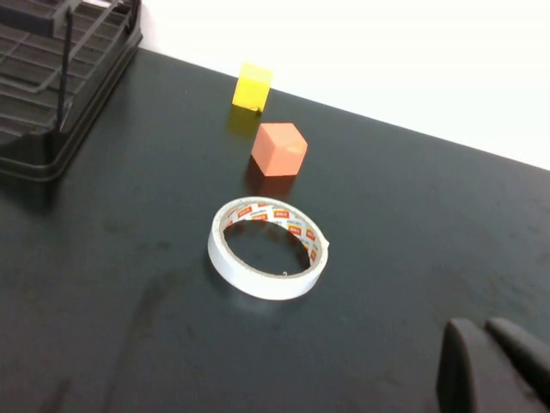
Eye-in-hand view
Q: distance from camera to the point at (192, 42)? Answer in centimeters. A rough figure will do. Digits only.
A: 64
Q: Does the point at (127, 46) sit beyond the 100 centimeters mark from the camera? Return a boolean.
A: False
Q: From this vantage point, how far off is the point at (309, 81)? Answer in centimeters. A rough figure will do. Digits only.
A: 67
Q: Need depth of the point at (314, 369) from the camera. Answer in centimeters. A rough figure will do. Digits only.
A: 37
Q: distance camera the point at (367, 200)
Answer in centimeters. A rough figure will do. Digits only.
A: 54
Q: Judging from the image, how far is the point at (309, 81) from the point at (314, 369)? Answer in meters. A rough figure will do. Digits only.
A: 0.42
